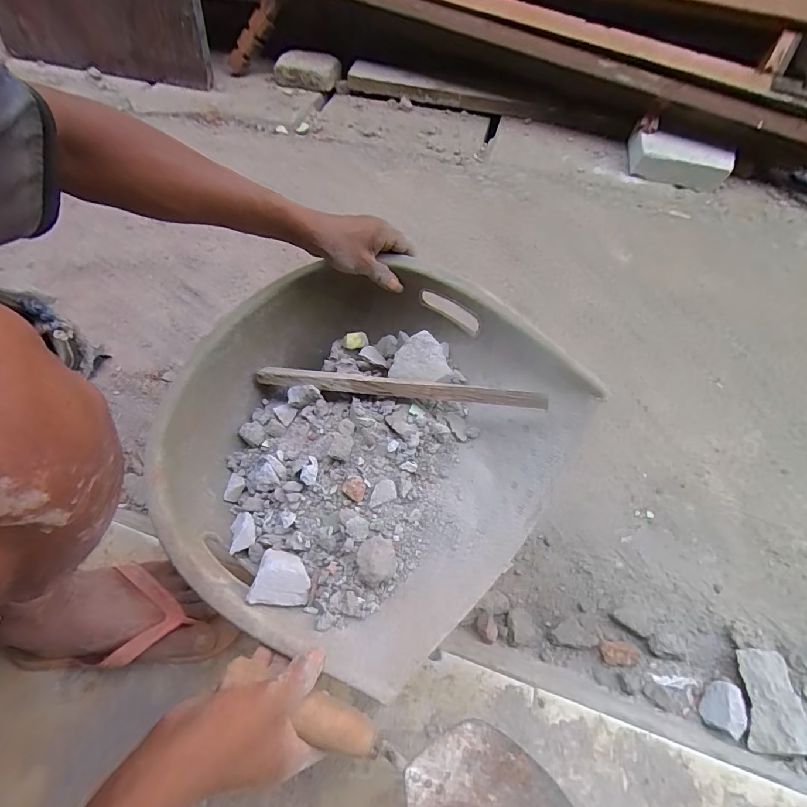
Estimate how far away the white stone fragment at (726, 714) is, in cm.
59.4
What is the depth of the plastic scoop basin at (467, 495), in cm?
47.7
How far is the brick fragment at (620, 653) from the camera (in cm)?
63.5
